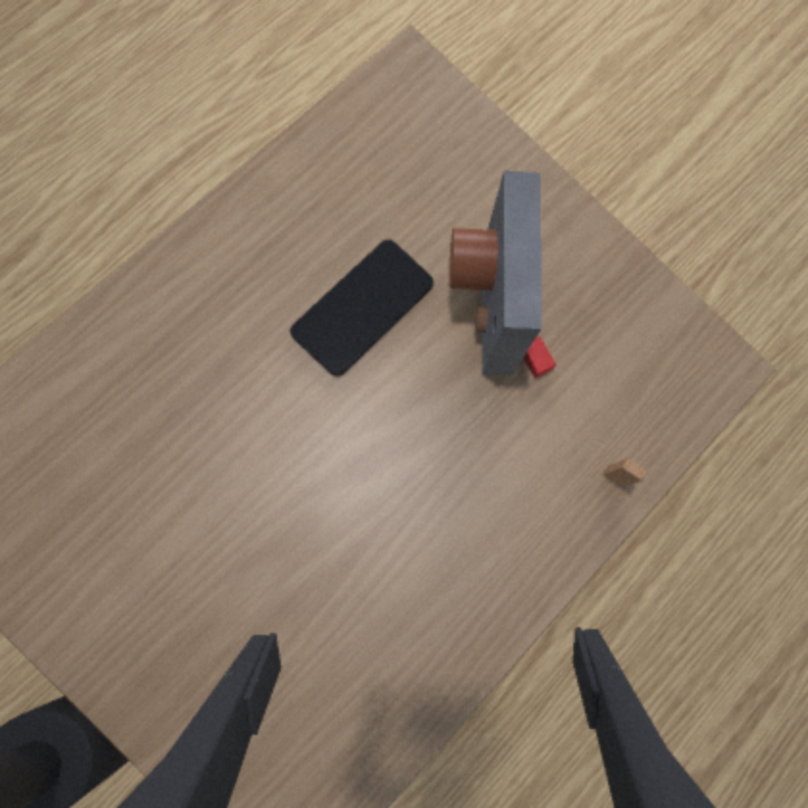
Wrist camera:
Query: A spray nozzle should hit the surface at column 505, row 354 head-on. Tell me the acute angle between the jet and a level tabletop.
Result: approximately 0 degrees
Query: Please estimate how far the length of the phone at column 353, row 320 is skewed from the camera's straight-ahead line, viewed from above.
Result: approximately 41 degrees
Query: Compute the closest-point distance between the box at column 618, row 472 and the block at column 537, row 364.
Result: approximately 0.11 metres
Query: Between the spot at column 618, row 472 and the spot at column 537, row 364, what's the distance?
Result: approximately 0.13 metres
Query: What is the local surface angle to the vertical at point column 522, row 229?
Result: approximately 90 degrees
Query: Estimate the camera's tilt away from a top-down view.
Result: approximately 13 degrees
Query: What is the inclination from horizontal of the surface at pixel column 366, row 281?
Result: approximately 0 degrees
